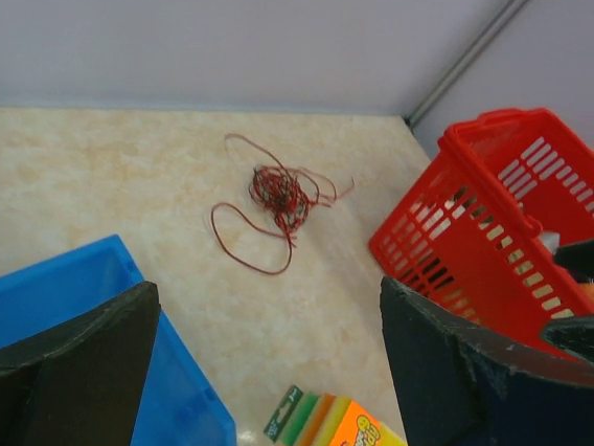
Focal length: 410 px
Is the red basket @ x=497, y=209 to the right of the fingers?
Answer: Yes.
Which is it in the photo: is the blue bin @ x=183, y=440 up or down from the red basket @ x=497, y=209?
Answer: Down.
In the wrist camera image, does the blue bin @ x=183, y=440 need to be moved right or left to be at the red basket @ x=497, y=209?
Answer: Right.
